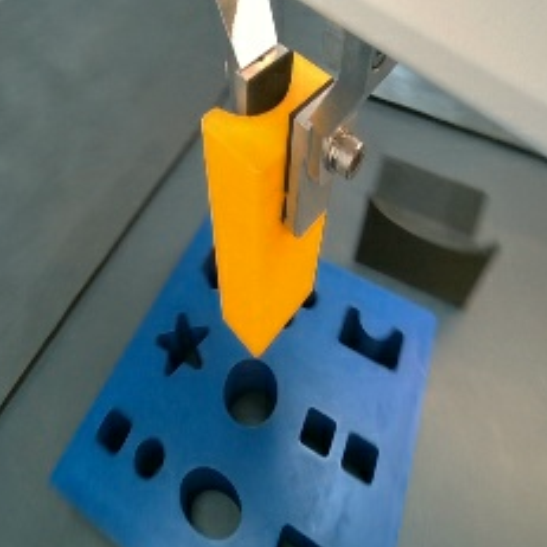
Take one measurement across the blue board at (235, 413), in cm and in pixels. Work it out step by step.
True size ≈ 23.1 cm
Edge pixels: (112, 374), (408, 469)
Size in the image = √((408 - 112)² + (469 - 374)²) = 311 px
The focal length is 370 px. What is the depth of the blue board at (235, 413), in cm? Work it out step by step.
Distance = focal length · true size / size in the image = 370 · 23.1 / 311 = 27.5 cm
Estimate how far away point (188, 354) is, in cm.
32.2
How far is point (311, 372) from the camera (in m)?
0.30
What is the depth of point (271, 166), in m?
0.13
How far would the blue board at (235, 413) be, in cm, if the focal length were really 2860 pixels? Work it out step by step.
Distance = focal length · true size / size in the image = 2860 · 23.1 / 311 = 212.4 cm
